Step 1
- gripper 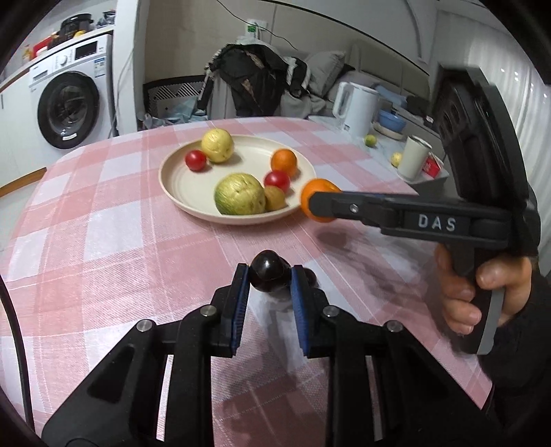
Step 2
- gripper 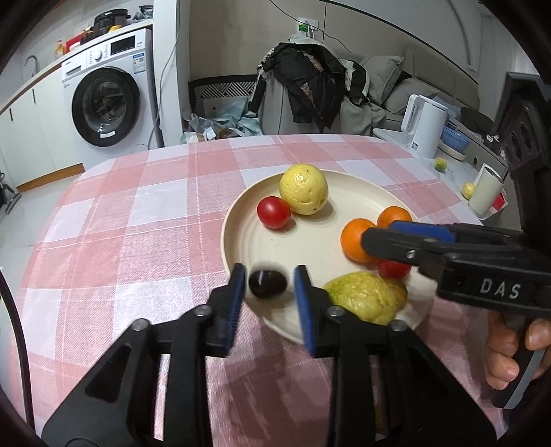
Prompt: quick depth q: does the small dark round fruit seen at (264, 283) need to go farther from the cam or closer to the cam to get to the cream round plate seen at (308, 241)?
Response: Farther.

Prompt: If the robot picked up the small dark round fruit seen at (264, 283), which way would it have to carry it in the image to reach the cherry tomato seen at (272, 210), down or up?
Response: Up.

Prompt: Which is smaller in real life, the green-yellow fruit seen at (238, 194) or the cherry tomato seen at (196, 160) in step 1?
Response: The cherry tomato.

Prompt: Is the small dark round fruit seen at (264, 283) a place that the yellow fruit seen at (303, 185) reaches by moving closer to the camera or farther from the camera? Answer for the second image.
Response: Closer.

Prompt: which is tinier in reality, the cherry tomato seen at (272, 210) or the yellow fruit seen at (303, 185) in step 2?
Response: The cherry tomato.

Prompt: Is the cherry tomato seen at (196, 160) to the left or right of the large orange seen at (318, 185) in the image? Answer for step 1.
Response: Left.

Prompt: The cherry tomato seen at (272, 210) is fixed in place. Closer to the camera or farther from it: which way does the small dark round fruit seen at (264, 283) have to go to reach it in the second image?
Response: Farther.

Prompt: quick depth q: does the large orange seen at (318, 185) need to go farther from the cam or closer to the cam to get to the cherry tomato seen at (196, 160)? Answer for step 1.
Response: Farther.

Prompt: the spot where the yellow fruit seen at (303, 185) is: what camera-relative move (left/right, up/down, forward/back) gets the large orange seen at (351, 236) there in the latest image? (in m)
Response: Left: 0.035 m, up: 0.044 m, forward: 0.026 m.

